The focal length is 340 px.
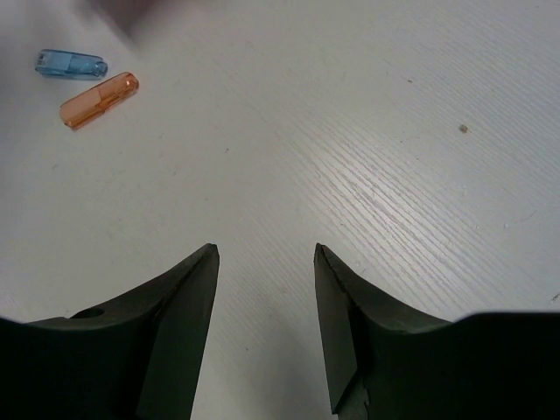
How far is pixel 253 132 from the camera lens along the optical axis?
0.293 m

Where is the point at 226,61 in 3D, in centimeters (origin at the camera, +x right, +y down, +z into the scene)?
(-5.0, -14.1, 31.4)

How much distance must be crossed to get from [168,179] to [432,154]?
0.722 ft

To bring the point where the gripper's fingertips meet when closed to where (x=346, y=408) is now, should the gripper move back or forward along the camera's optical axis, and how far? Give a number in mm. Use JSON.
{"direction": "back", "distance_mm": 65}

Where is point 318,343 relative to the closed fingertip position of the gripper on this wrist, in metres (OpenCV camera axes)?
(0.035, 0.077, 0.100)

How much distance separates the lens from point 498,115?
0.811 feet

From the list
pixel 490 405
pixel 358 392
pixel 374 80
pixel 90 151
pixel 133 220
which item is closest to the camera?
pixel 490 405

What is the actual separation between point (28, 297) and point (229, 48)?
0.302 m

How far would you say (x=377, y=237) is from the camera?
0.829 feet

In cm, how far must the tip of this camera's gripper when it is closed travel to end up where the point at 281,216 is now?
12.6

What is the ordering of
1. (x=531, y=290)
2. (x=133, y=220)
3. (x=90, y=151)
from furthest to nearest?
1. (x=90, y=151)
2. (x=133, y=220)
3. (x=531, y=290)

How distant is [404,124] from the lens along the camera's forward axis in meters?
0.263

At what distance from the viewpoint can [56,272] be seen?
1.046 ft

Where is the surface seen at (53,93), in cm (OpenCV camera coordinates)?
(-24.2, -13.0, 36.2)

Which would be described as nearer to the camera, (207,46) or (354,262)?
(354,262)

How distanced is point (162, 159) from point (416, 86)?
0.224 m

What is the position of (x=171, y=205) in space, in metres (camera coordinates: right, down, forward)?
(-0.095, -0.009, 0.300)

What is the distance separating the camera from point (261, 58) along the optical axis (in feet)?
1.000

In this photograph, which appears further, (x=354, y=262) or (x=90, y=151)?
(x=90, y=151)

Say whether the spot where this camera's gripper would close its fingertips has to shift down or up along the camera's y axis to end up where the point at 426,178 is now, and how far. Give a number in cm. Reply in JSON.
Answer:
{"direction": "up", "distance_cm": 4.3}

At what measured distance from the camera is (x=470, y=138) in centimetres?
24.9

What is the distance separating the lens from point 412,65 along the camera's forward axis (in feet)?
0.884

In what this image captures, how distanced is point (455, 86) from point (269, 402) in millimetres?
275

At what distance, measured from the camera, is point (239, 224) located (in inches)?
11.08

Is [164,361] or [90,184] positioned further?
[90,184]

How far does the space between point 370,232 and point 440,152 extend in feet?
0.258

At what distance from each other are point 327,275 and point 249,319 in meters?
0.167
